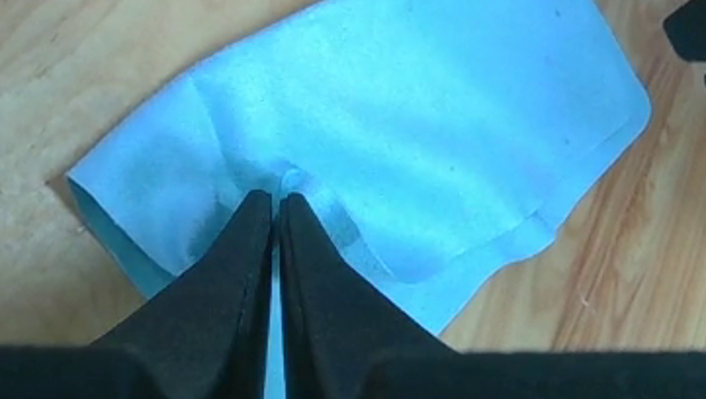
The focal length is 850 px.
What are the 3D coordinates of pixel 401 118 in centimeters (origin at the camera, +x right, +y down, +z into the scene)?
(1.0, -1.7, 17.4)

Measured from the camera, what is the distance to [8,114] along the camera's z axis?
5.37 inches

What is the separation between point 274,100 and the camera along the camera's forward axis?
0.158m

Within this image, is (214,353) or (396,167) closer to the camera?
(214,353)

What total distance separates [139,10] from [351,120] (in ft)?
0.151

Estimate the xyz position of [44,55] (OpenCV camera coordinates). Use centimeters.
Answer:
(-5.4, -2.5, 14.0)

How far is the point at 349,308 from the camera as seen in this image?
0.310ft

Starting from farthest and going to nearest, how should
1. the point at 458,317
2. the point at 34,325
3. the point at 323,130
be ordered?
1. the point at 458,317
2. the point at 323,130
3. the point at 34,325

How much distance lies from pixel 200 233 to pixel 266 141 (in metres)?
0.021

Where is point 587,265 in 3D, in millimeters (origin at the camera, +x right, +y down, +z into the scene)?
(54, 15, 205)

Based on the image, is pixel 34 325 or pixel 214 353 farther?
pixel 34 325

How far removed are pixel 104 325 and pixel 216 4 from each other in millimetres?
63

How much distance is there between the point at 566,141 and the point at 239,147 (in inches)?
3.34

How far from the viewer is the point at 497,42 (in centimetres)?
19.2

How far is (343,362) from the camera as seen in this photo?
78mm

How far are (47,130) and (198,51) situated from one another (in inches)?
1.27

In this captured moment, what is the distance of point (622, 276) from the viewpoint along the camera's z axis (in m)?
0.211

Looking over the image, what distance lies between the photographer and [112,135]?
0.470ft

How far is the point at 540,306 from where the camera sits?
0.197 meters

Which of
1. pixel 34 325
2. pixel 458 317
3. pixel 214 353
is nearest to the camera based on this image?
pixel 214 353

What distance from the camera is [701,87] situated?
234 mm

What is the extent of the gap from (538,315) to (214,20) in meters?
0.098

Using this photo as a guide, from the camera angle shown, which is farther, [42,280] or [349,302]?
[42,280]
